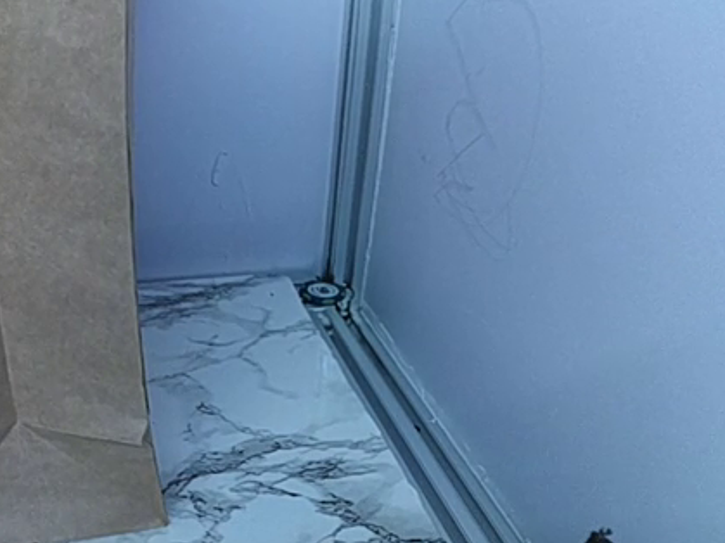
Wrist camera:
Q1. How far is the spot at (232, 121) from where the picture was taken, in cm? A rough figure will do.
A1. 46

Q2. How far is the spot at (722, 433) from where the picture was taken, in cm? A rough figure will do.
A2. 20

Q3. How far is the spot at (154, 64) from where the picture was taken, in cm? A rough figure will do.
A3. 42

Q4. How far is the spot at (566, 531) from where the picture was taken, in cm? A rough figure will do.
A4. 28

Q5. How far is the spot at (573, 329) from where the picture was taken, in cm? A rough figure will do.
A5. 28

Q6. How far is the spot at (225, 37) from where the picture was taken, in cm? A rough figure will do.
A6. 43

